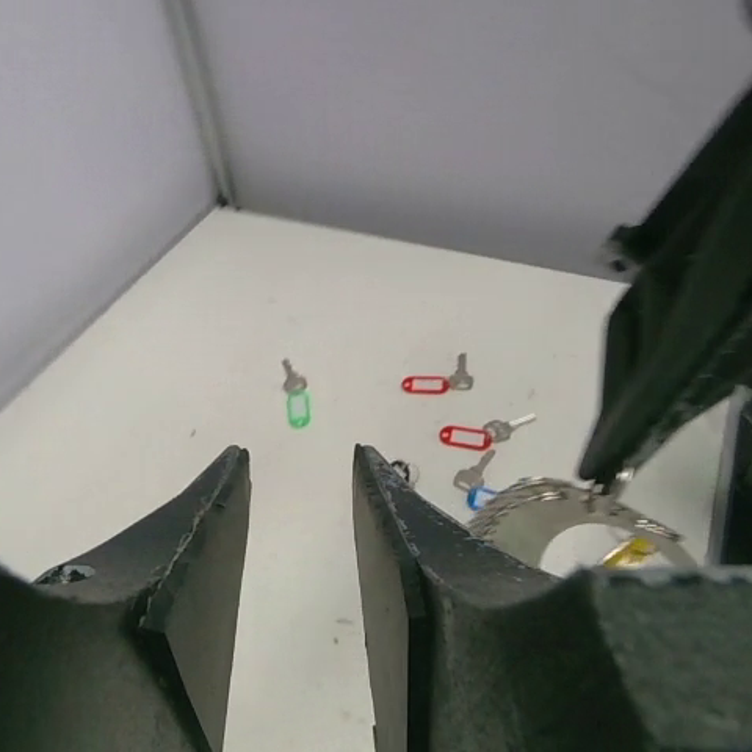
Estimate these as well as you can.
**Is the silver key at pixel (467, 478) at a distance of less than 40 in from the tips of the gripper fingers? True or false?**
true

